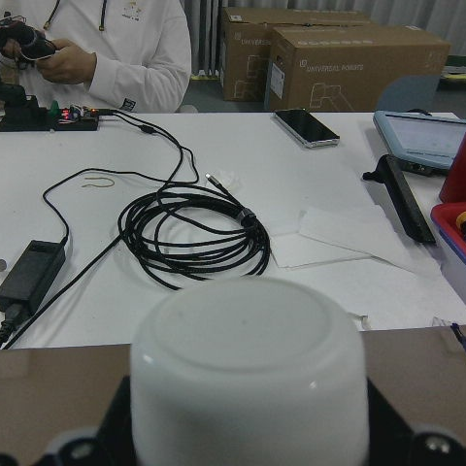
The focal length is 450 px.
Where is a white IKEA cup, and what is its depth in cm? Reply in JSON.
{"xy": [247, 359], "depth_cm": 10.2}
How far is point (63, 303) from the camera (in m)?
0.56
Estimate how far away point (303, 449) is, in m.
0.10
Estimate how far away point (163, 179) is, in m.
0.80
